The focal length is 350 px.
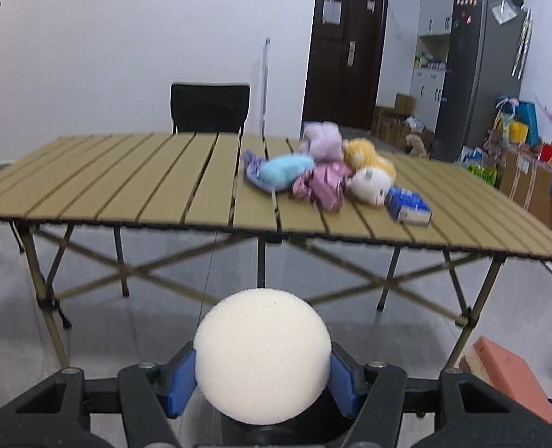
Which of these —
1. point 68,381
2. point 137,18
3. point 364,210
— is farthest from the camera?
point 137,18

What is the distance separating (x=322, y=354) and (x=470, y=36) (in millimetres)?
3274

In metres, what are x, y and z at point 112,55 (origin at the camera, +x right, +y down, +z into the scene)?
(-0.961, -1.051, 1.778)

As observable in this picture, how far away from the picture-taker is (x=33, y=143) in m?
1.943

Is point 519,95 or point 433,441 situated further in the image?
point 519,95

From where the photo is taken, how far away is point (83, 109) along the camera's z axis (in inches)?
74.70

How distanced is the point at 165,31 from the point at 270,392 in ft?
6.997

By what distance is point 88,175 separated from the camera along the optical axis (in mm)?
566

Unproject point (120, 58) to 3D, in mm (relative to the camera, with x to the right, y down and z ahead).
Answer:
(-911, -1025, 1796)

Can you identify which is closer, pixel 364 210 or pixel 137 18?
pixel 364 210

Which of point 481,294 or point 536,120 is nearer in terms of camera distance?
point 481,294

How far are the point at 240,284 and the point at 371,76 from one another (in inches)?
151.13

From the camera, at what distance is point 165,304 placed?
1.017 metres

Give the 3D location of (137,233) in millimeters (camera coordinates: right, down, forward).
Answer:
(-580, 31, 1395)

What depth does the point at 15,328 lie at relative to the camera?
0.811m

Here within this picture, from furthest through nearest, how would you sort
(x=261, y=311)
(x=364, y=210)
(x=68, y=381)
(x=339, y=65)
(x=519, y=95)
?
(x=339, y=65), (x=519, y=95), (x=364, y=210), (x=261, y=311), (x=68, y=381)

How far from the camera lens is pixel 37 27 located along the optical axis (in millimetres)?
1611

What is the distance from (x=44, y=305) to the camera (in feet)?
1.686

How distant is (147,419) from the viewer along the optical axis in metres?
0.066

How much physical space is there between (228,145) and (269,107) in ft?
4.328

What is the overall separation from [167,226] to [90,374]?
0.584 m

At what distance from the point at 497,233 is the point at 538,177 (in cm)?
169.2

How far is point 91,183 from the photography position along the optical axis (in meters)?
0.526
